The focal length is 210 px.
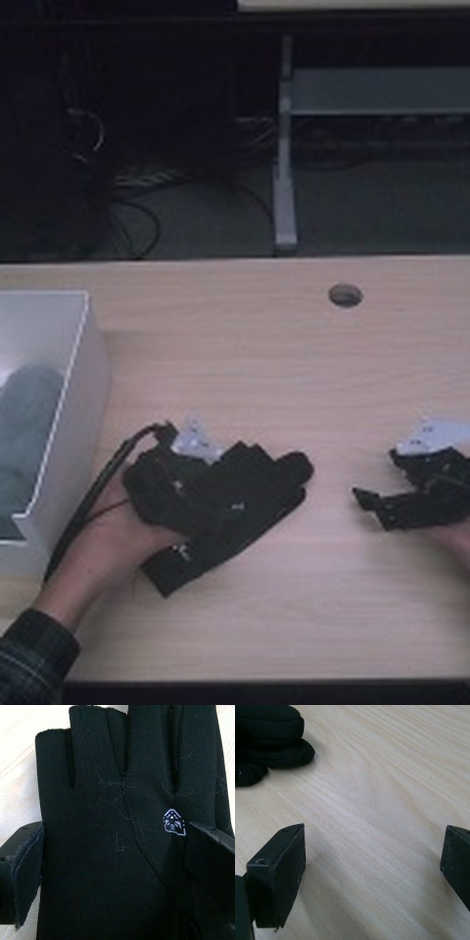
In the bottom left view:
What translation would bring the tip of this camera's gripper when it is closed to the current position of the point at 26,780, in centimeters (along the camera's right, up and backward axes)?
(-5.4, 3.4, -1.1)

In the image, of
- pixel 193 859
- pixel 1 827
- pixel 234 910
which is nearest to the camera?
pixel 234 910

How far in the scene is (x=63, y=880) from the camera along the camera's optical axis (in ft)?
0.293

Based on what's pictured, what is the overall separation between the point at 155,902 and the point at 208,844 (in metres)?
0.032

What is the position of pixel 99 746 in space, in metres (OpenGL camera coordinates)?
(-0.009, 0.037, -0.103)

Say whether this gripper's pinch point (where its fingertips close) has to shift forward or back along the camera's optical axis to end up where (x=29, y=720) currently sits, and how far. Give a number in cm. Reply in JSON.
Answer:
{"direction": "forward", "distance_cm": 2.6}

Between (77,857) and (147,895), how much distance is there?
0.033 metres

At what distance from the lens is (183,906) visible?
0.093 metres

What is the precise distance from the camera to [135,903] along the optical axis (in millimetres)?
89

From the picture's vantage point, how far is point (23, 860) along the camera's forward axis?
6.9 centimetres

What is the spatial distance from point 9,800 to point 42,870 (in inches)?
2.14

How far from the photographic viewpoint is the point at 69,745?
0.347 ft

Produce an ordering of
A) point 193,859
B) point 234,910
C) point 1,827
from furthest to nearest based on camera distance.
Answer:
point 1,827, point 193,859, point 234,910

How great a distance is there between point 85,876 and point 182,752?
74 mm

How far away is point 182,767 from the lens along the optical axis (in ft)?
0.342

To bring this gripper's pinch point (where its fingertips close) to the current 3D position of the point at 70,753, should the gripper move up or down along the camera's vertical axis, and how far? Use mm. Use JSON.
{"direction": "up", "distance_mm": 42}

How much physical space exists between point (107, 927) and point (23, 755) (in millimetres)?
111

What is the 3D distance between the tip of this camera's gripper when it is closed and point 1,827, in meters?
0.064

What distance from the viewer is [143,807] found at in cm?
9.9

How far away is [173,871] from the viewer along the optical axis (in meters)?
0.096

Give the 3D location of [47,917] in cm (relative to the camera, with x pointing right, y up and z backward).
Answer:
(-2.9, -4.0, -8.5)

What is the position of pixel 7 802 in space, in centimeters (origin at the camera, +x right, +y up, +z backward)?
(-6.5, 1.2, -11.9)

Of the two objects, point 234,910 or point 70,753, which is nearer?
point 234,910

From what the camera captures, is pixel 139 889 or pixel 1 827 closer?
pixel 139 889

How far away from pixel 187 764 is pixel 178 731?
0.062ft

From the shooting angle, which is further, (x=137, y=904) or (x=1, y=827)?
(x=1, y=827)

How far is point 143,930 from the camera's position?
8.8cm
